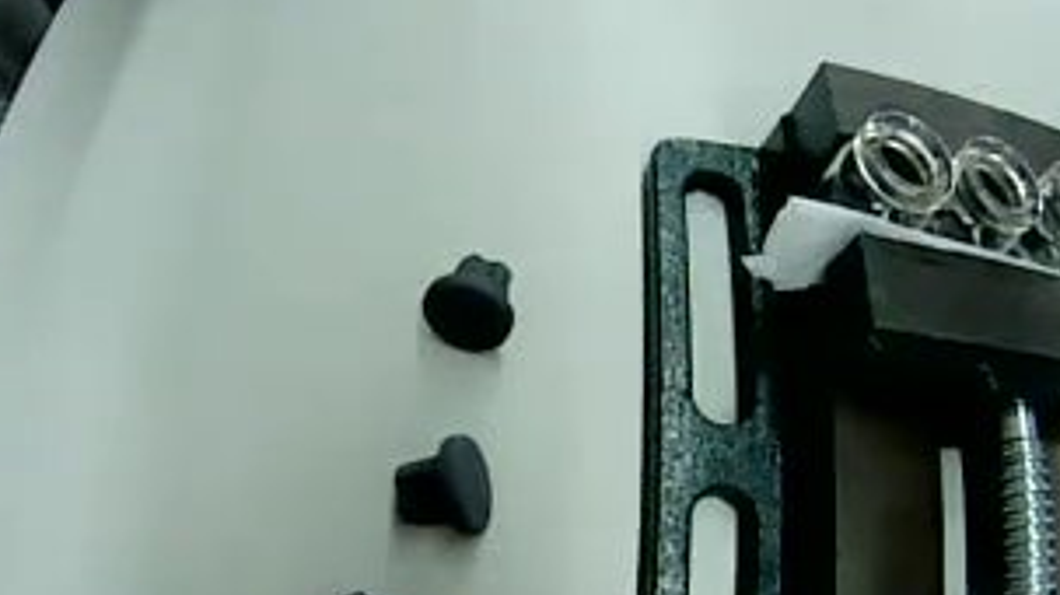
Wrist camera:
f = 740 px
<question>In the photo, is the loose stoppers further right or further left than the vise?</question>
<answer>left</answer>
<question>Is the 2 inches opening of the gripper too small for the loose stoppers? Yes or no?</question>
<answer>No</answer>
